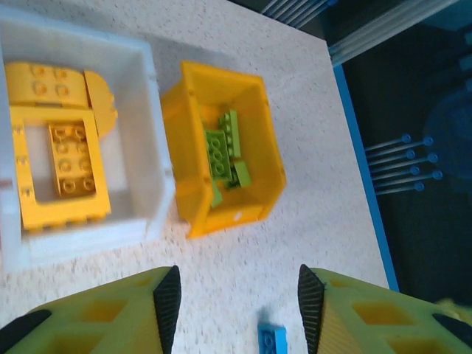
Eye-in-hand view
1. Along the direction of approach, how far does the white bin at x=147, y=155 lie ahead of the tips in cm? Just the number.
17.6
2. What left-right shift would put the TCP in line with the white bin at x=147, y=155 in cm? Just the number. Positive means right.
-8.6
